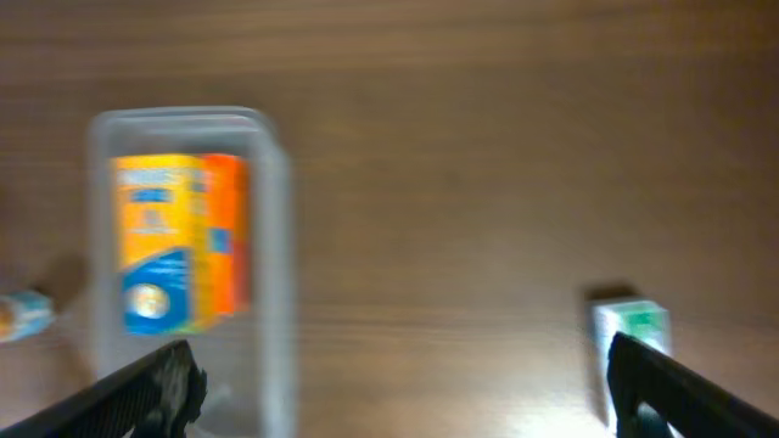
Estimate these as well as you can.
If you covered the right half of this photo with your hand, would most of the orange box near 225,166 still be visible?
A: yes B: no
A: yes
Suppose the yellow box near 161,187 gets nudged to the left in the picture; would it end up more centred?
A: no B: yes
A: no
